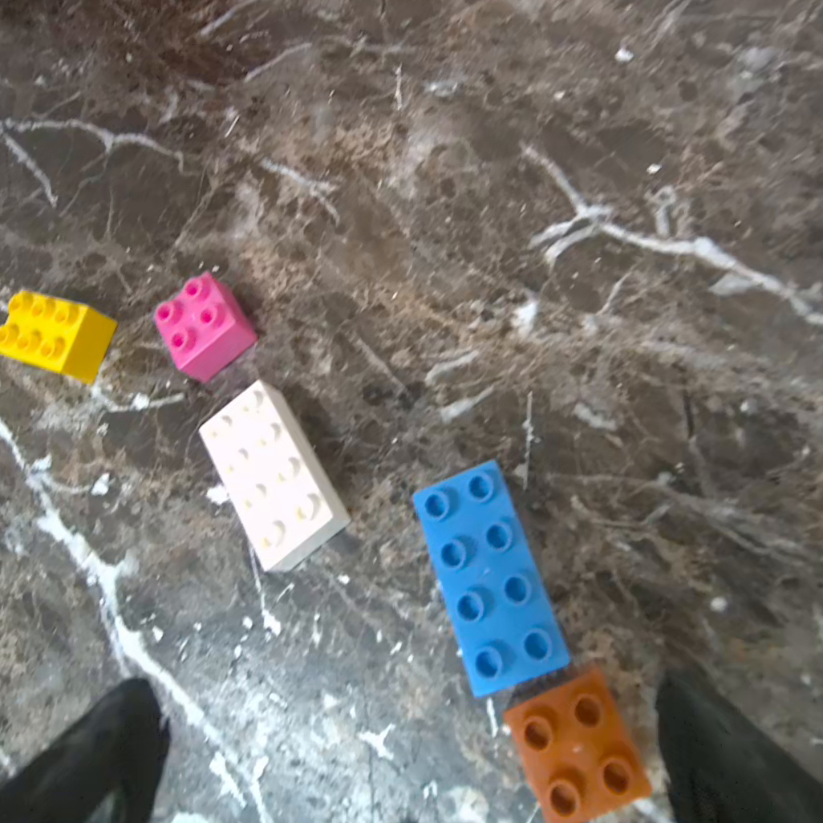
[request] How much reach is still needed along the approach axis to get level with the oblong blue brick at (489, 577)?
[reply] About 7.2 cm, forward only.
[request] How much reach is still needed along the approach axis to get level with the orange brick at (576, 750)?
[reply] About 3.6 cm, forward only.
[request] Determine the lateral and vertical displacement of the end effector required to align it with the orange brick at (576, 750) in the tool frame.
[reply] To center the orange brick at (576, 750) on the tool axis, the gripper moves 4.8 cm to the right and 6.8 cm down.
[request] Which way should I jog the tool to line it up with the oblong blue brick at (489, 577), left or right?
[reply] Right, as far as I can tell.
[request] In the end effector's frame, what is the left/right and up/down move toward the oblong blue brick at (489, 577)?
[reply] Shift 2.6 cm to the right and 4.0 cm down.
